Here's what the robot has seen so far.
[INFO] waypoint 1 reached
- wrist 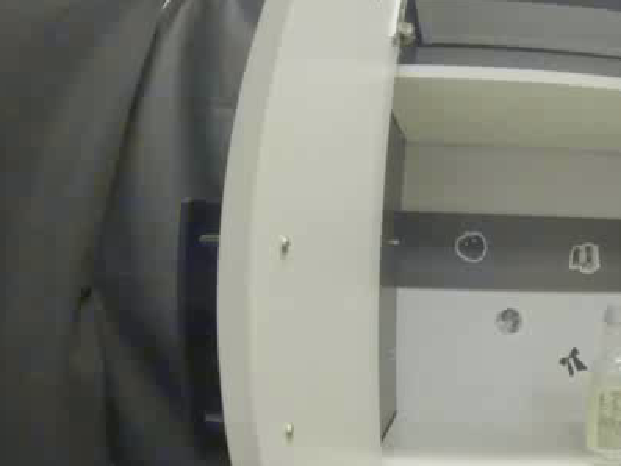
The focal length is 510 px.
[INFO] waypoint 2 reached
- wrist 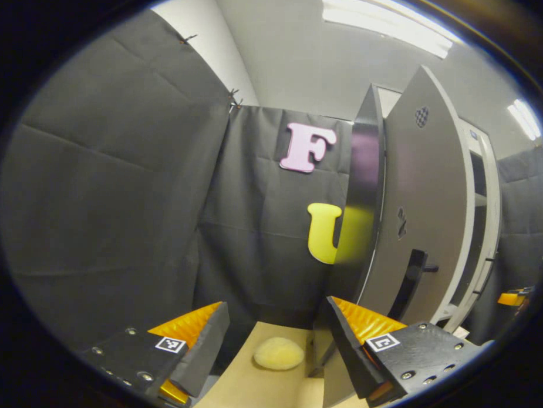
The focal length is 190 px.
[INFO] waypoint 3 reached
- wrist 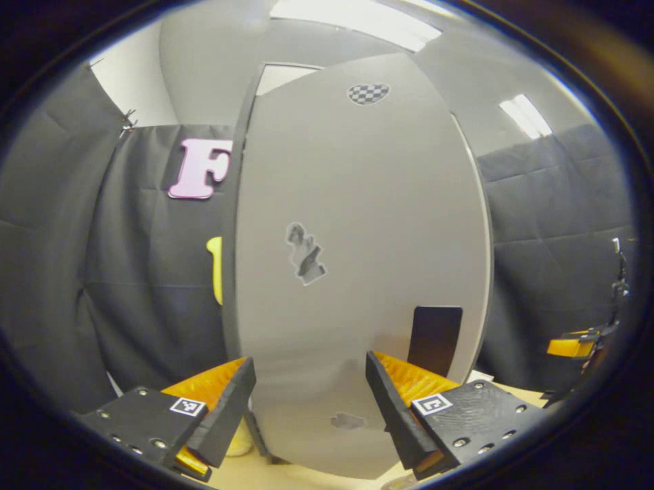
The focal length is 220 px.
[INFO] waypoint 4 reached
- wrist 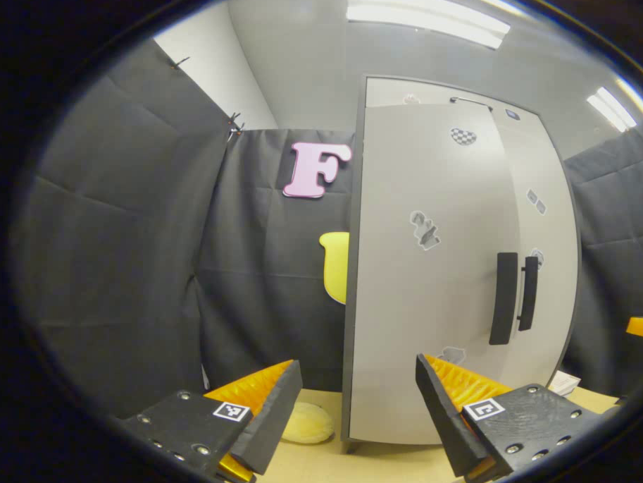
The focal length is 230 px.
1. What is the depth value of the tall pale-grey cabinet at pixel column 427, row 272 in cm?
30.1 cm
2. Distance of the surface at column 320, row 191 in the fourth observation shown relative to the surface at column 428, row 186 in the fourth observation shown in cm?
71.6 cm
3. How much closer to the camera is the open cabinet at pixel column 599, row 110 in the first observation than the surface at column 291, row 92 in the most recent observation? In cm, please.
156.5 cm
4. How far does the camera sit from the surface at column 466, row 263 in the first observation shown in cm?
69.4 cm
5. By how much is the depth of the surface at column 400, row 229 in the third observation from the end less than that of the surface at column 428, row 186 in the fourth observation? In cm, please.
4.5 cm
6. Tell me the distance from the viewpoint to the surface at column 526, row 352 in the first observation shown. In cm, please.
65.4 cm
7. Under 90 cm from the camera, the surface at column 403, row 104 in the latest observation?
yes
